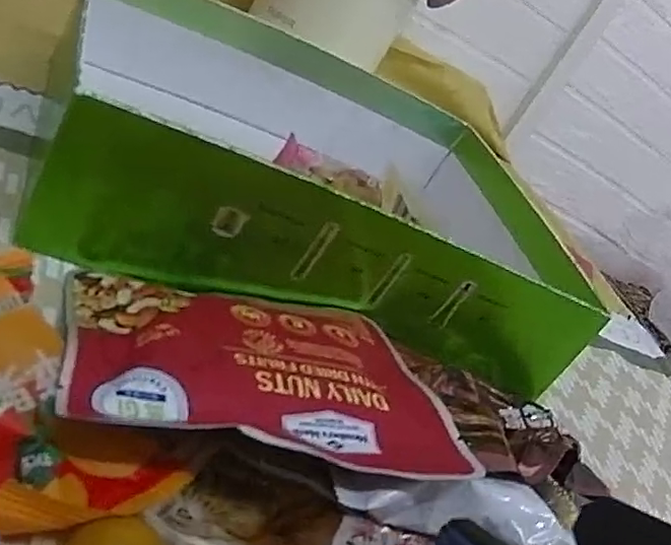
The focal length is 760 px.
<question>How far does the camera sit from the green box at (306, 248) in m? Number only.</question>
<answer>0.295</answer>
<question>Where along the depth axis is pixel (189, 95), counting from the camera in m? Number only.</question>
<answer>0.457</answer>
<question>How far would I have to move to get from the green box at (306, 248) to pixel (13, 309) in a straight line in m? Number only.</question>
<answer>0.122</answer>
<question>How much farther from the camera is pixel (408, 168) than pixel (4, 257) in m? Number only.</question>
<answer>0.311</answer>
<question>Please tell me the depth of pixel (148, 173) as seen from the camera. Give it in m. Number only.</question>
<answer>0.259</answer>
